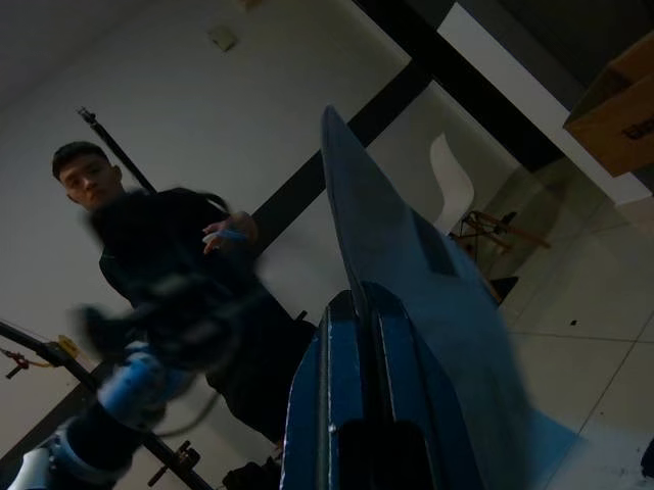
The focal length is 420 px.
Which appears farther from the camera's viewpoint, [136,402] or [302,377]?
[136,402]

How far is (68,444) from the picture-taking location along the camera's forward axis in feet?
1.02

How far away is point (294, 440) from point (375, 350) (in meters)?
0.02

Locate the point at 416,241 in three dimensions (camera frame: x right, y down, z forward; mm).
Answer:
(34, 1, 158)

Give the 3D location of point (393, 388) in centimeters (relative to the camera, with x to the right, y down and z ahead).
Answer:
(1.1, 2.5, 6.9)

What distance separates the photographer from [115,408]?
0.32 m

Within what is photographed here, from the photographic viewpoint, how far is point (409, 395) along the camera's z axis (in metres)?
0.07

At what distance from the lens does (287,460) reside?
6.5cm

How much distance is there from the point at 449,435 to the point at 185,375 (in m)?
0.29

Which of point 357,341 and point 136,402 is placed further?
point 136,402

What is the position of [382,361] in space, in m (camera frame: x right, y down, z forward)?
(0.010, 0.022, 0.074)

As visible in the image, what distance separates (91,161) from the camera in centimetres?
129.2

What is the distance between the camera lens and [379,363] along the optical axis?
7.5 cm

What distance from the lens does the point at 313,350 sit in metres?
0.08

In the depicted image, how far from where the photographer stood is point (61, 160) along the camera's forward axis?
1276 millimetres

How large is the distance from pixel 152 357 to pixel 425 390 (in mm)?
293

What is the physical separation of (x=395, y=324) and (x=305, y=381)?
0.02m

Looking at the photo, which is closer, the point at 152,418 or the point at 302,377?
the point at 302,377

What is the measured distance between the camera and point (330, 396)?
2.72 inches

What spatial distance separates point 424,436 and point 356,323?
0.03 metres
